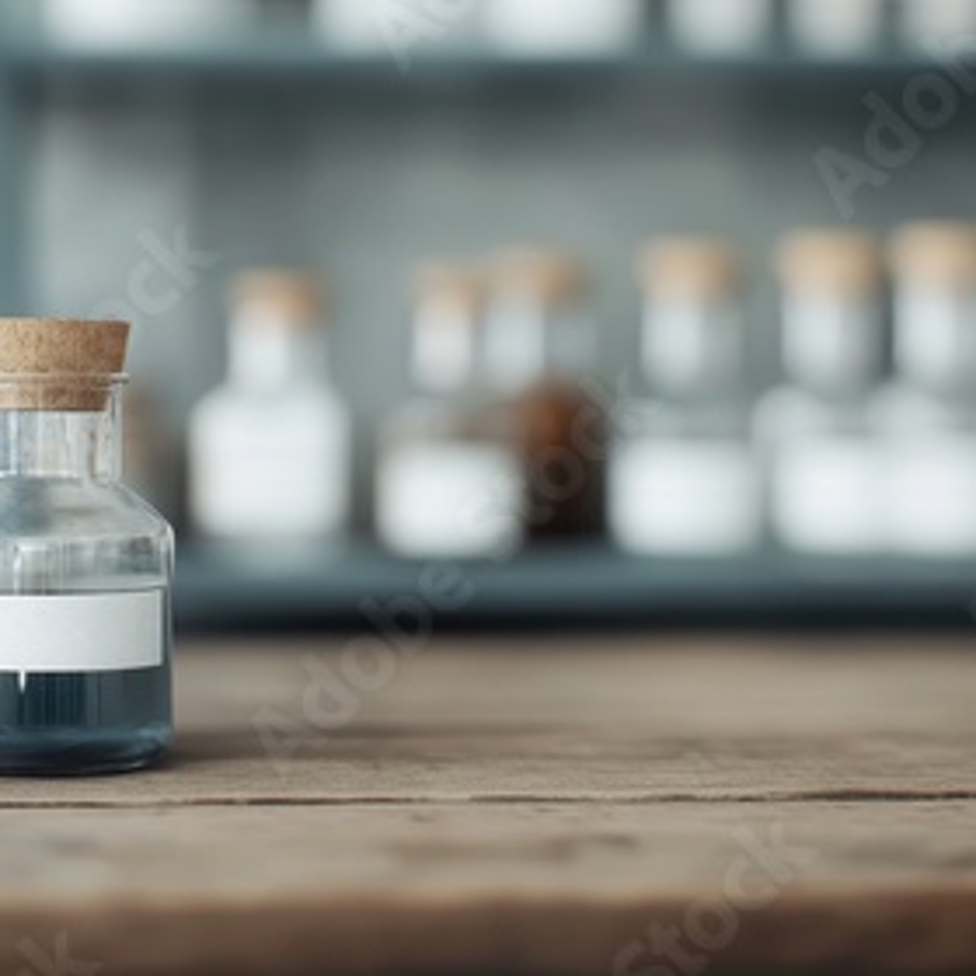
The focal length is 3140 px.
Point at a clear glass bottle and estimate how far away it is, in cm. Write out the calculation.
Location: (47, 569)
Edges: (47, 322), (50, 772)
Size in pixels = √((50 - 47)² + (772 - 322)²) = 450 px
Physical size ≈ 13.1 cm
Depth = focal length × physical size / size in pixels = 3140 × 13.1 / 450 = 91.4 cm
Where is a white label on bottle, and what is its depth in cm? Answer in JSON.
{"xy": [47, 632], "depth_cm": 90.1}
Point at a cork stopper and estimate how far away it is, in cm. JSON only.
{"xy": [43, 360], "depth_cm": 91.9}
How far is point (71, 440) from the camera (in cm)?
92.9
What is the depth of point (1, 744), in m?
0.918
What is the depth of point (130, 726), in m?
0.928
